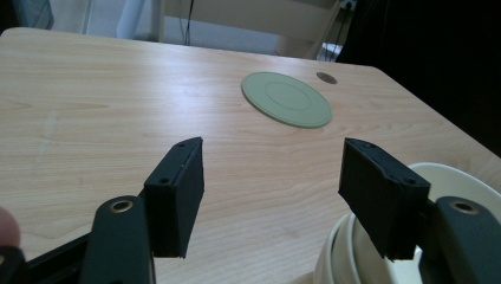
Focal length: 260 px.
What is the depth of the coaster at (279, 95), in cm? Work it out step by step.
True size ≈ 15.8 cm
Edges: (242, 82), (331, 117)
Size in pixels = √((331 − 242)² + (117 − 82)²) = 96 px
Depth = focal length × true size ÷ size in pixels = 260 × 15.8 ÷ 96 = 42.8 cm
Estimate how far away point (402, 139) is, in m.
0.449
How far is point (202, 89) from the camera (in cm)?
38.3
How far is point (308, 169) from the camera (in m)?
0.317
